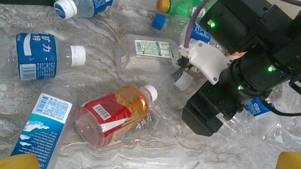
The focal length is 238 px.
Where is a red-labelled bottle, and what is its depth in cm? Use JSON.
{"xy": [112, 114], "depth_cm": 31.0}
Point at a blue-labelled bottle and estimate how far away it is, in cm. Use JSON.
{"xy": [36, 56], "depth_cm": 29.9}
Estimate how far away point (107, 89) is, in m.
0.392
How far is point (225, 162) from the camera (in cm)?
43.9
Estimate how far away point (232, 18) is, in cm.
26.8
